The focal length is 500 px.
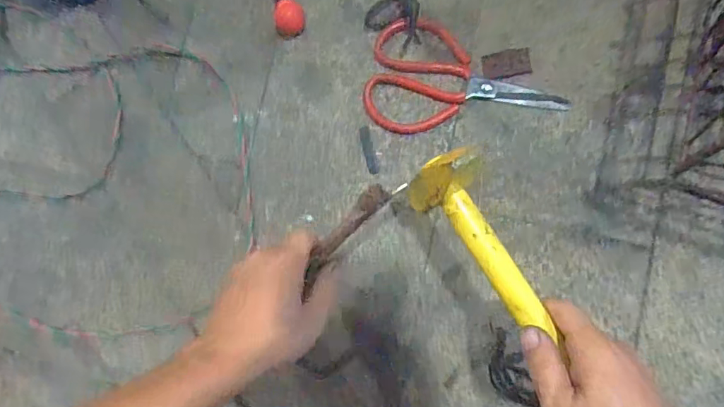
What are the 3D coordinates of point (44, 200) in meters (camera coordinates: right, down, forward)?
(-0.344, -0.003, 0.542)

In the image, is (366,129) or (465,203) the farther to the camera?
(366,129)

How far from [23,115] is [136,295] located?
0.24 meters

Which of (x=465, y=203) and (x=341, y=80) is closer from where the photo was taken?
(x=465, y=203)

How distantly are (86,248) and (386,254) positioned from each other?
32.1 centimetres

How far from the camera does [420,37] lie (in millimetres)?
491

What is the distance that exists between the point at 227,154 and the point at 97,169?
0.15 meters

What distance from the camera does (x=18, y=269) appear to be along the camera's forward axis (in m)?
0.54

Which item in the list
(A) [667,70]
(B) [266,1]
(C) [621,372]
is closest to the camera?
(C) [621,372]

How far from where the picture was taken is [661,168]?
45.7 cm

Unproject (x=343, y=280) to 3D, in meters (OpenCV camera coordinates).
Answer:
(-0.018, 0.075, 0.488)

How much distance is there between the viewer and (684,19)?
0.46 m

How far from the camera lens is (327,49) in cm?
50.7

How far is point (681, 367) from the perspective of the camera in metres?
0.44

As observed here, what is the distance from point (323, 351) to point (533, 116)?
0.997ft

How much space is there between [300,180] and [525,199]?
0.726 ft

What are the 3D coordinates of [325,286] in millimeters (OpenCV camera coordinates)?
(-27, 63, 378)

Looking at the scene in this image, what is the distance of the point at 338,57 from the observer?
0.51 m

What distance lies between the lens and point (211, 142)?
517 millimetres

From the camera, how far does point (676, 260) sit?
45.0cm

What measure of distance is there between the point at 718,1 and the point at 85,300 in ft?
2.26

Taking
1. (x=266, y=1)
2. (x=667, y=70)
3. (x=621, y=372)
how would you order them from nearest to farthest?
1. (x=621, y=372)
2. (x=667, y=70)
3. (x=266, y=1)

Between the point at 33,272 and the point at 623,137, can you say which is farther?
the point at 33,272
